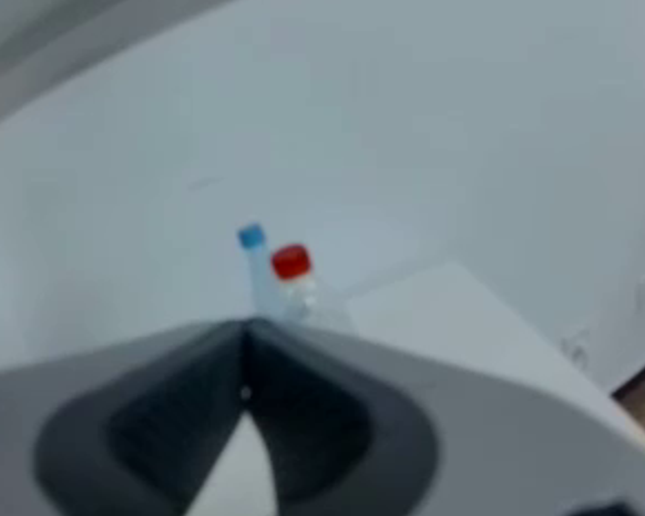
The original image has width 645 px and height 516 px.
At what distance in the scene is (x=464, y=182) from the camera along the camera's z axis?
60.4cm

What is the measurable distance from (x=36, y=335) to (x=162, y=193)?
49.2 centimetres

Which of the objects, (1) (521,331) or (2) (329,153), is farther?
(2) (329,153)

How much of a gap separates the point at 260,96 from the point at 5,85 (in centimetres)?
54.1

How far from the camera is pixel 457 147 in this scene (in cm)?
57.9

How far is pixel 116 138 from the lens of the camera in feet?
1.610

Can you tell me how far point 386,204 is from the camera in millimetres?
597

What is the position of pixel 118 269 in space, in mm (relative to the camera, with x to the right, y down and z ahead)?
(-387, 39, 580)

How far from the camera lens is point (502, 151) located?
0.595 meters

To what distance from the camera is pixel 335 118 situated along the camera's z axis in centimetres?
53.2

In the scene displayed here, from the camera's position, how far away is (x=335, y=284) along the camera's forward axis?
25.12 inches

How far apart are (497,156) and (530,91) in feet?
0.476

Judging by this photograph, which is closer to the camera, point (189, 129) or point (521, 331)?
point (521, 331)

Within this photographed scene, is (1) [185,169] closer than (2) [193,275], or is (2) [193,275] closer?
(1) [185,169]

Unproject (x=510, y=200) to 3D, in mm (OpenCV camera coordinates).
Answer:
(367, -94, 631)

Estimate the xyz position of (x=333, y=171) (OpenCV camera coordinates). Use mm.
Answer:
(22, -145, 564)

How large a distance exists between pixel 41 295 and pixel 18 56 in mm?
521

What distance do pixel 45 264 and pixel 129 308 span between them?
209 mm

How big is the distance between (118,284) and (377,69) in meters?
0.632

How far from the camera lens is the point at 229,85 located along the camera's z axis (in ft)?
1.599

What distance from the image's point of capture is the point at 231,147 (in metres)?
0.526
